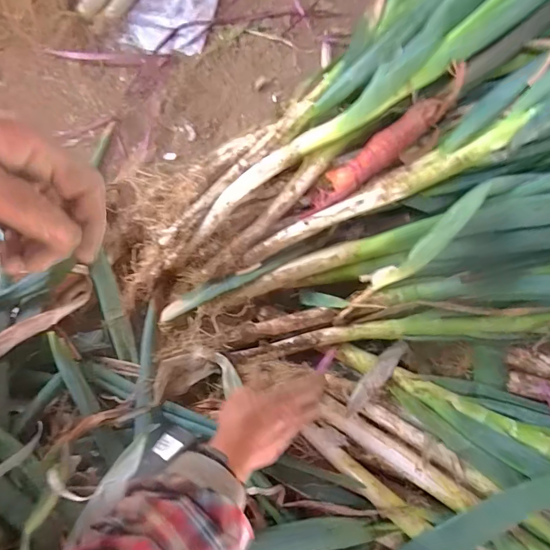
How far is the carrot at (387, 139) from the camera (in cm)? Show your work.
Edge pixels: (300, 218), (465, 79)
True size ~ 27.9 cm
Apparent size = sqrt((465 - 300)**2 + (218 - 79)**2) = 216 px
Focal length ~ 390 px
Depth = focal length * true size / apparent size = 390 * 27.9 / 216 = 50.4 cm
